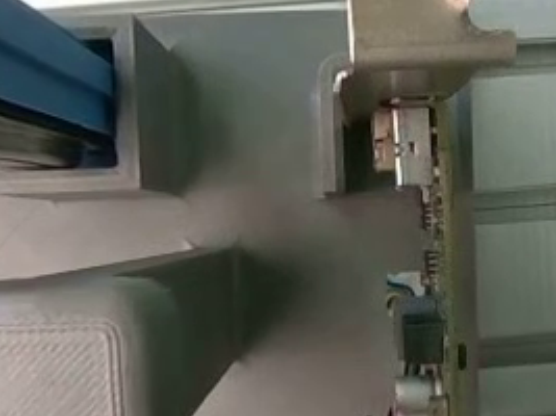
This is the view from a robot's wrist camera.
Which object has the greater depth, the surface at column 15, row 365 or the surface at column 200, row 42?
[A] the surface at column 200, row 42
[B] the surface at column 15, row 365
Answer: [A]
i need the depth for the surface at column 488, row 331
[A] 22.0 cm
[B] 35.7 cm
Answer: [A]
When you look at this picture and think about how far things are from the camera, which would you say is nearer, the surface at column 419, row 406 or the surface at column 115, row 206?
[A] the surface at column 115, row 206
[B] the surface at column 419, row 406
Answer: [B]
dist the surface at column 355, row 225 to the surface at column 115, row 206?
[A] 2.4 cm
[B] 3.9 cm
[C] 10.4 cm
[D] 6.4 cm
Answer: [D]
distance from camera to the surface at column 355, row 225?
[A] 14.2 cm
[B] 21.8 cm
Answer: [B]
